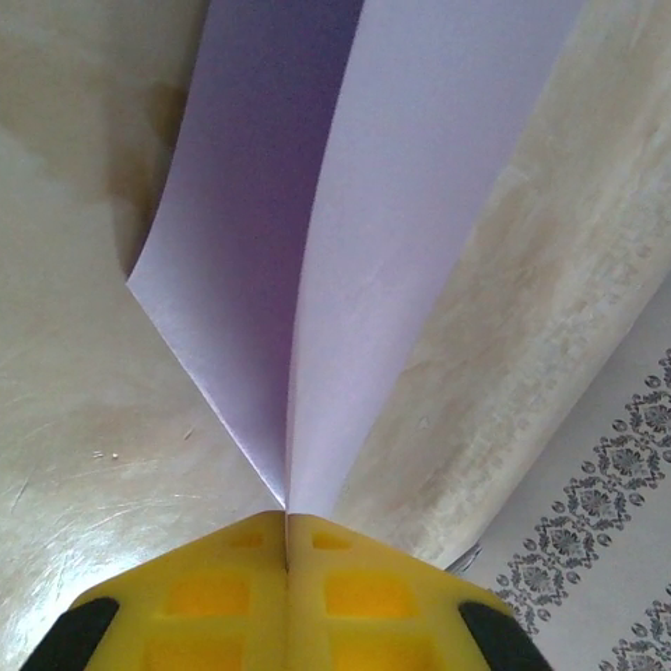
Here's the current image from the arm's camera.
**Measure the sideways offset of the paper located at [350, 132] from the jaws. Roughly is fine.**
0.01 metres right

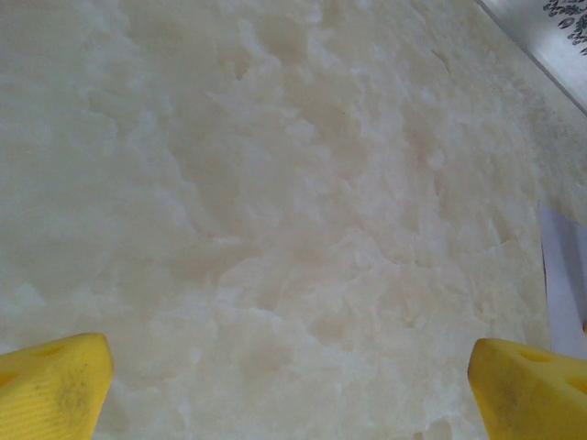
**Measure the sideways offset of the paper located at [563, 236] from the jaws. Roughly is fine.**
0.31 metres right

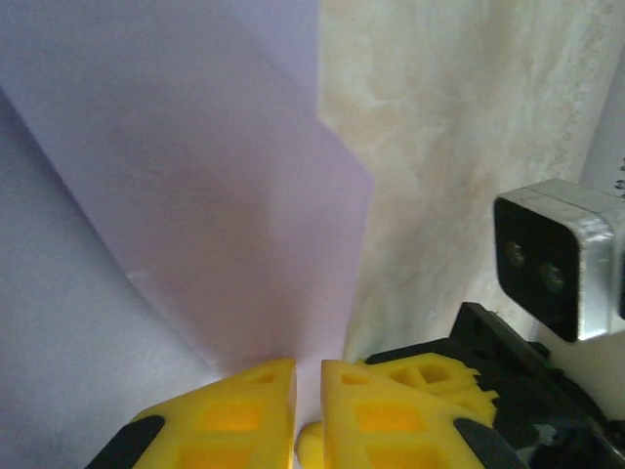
**Measure the sideways offset of the pale lavender paper located at [227, 200] from the jaws. Roughly is fine.**
0.02 metres left

